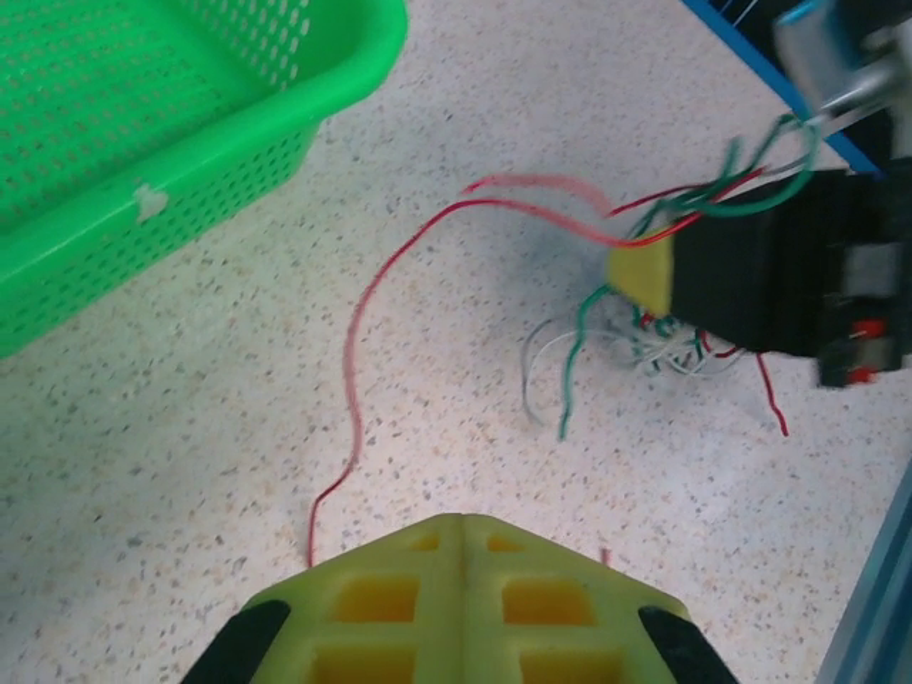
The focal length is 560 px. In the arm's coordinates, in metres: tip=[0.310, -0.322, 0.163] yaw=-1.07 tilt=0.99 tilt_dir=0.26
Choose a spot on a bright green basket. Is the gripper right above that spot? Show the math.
Bright green basket: pixel (153, 114)
Spot straight below the gripper: (337, 590)
Offset right in the image ≈ -0.115 m
Offset up in the image ≈ 0.213 m
Image right, in the arm's axes = (cos(yaw), sin(yaw)) = (cos(-1.07), sin(-1.07)) = (0.480, -0.877)
Image up, in the arm's axes = (-sin(yaw), cos(yaw)) = (0.877, 0.480)
Move = offset right · image right + offset up · image up = -0.115 · (0.480, -0.877) + 0.213 · (0.877, 0.480) = (0.132, 0.203) m
Goal = tip + move = (0.310, -0.322) + (0.132, 0.203) = (0.442, -0.119) m
Distance to move = √(0.132² + 0.203²) = 0.242 m
Lined up (within 0.02 m)? 0.242 ≥ 0.02, so no
